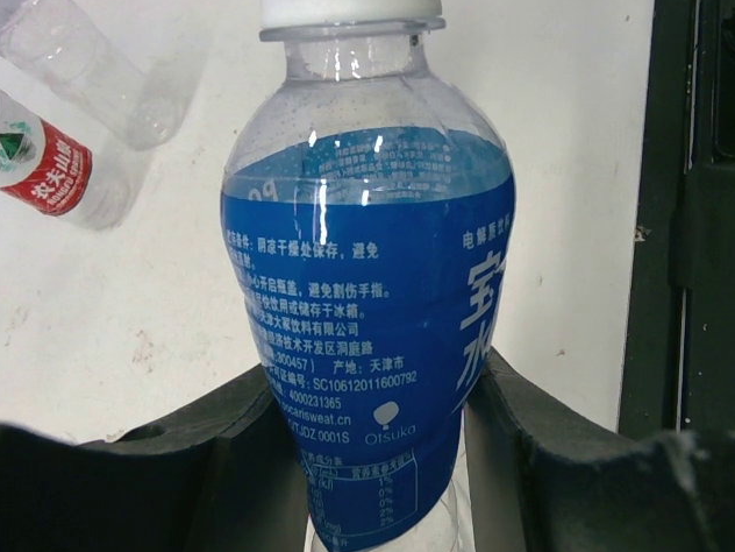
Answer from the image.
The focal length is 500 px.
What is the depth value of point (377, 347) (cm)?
Looks like 8.2 cm.
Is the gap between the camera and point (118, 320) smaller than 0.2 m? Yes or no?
No
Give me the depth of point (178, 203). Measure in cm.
Somewhere near 45.5 cm.
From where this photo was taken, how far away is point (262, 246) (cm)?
Roughly 7.8 cm from the viewpoint.
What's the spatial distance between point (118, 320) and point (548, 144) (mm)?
roughly 371 mm
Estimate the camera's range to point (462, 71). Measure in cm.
Roughly 40.8 cm from the viewpoint.
